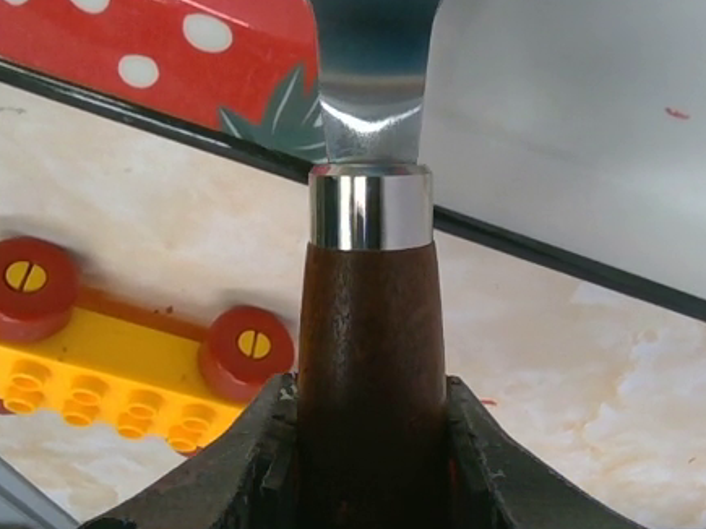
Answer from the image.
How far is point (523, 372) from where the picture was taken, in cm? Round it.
It's about 24 centimetres away.

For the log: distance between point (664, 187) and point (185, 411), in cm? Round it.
About 15 centimetres, straight-line.

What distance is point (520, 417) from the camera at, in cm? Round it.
26 centimetres.

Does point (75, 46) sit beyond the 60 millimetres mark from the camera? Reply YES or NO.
YES

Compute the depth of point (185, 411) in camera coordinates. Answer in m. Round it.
Roughly 0.21 metres.

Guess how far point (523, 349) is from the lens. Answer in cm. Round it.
Maybe 23 centimetres.

